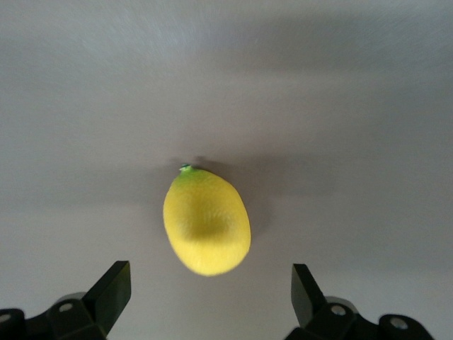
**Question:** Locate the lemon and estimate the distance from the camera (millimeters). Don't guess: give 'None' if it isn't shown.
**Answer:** (207, 222), 198 millimetres

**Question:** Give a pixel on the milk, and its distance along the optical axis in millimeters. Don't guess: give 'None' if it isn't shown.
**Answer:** None

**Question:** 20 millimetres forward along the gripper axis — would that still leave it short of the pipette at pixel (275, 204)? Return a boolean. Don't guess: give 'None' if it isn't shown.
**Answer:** None

